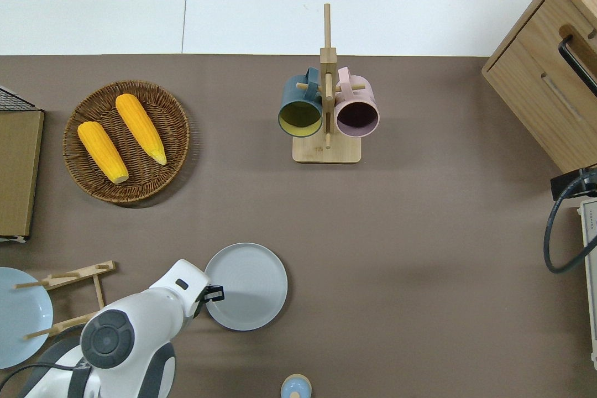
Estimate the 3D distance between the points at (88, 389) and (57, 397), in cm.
4.1
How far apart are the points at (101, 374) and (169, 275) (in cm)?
17.7
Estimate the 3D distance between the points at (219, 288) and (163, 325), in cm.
20.3
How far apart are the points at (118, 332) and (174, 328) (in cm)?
11.6
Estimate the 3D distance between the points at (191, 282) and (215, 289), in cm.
13.0
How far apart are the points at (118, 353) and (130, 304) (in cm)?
6.3
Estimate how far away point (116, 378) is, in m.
0.49
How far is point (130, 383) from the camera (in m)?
0.50
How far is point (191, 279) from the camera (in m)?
0.63
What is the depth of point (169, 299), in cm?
59.7
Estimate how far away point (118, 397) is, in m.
0.50
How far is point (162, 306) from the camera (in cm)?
55.9
